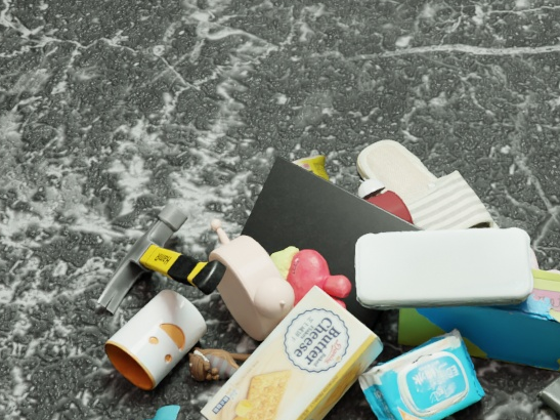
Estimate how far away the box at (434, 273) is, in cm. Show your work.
Endpoints: (355, 271), (535, 263)
Actual size ≈ 21.4 cm
Apparent size = sqrt((535 - 355)^2 + (271 - 263)^2) = 180 px
Focal length ≈ 940 px
Depth = focal length * actual size / apparent size = 940 * 21.4 / 180 = 111.8 cm
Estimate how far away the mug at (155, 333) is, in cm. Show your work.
Endpoints: (121, 374), (192, 303)
Actual size ≈ 12.7 cm
Apparent size = sqrt((192 - 121)^2 + (374 - 303)^2) = 100 px
Depth = focal length * actual size / apparent size = 940 * 12.7 / 100 = 119.4 cm
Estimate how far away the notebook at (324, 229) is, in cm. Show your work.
Endpoints: (278, 157), (415, 230)
Actual size ≈ 20.6 cm
Apparent size = sqrt((415 - 278)^2 + (230 - 157)^2) = 155 px
Depth = focal length * actual size / apparent size = 940 * 20.6 / 155 = 124.9 cm
